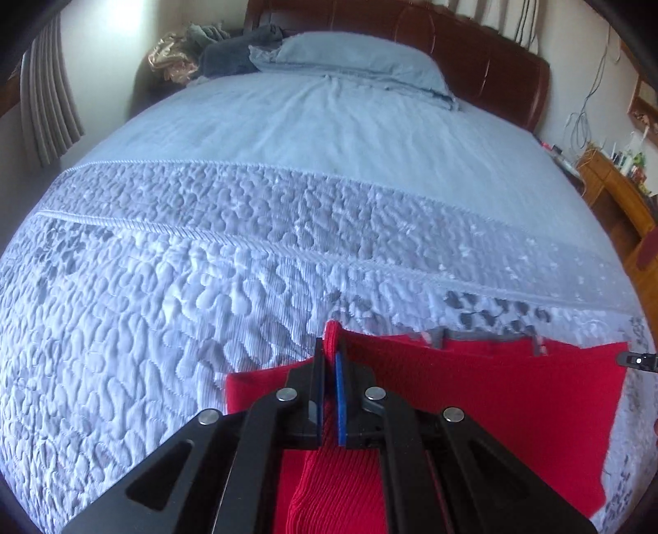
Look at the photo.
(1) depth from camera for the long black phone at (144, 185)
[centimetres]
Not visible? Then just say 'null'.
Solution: null
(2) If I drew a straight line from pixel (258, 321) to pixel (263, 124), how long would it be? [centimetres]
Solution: About 43.0 cm.
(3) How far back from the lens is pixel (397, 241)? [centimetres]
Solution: Looks like 30.0 cm.
